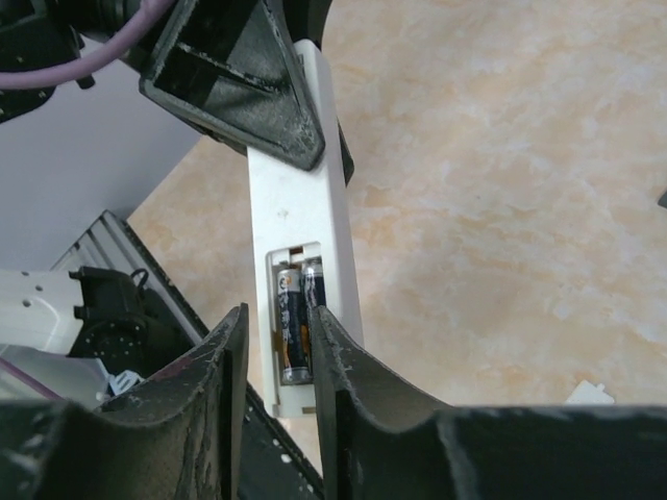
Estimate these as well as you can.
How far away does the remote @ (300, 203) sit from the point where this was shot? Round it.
Roughly 17 centimeters.
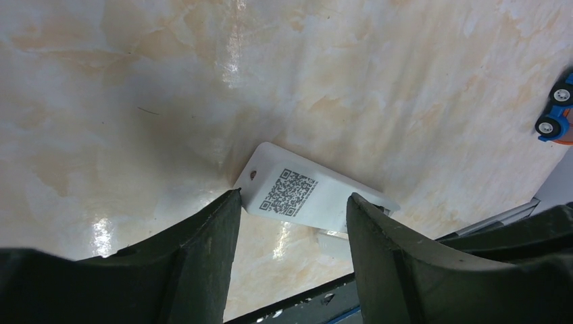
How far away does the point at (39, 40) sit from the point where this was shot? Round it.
Roughly 9 centimeters.
